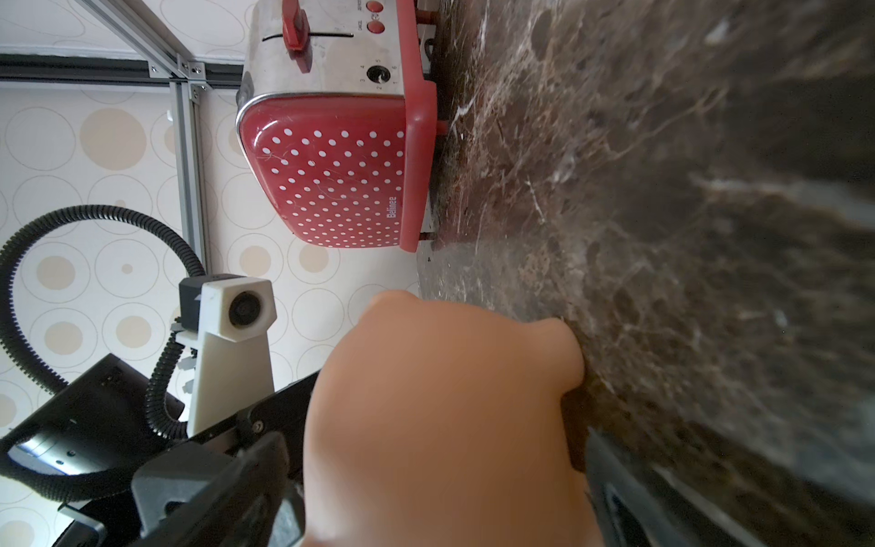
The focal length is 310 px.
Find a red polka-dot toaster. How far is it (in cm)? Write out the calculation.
Position in the image: (335, 97)
Endpoints: (236, 126), (437, 126)
Apparent size = 437 - 236 = 201 px
Real size ~ 17.4 cm
Depth = focal length * real size / apparent size = 310 * 17.4 / 201 = 26.8 cm
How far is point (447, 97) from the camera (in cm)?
28.5
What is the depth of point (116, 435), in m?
0.18
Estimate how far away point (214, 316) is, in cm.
16.8
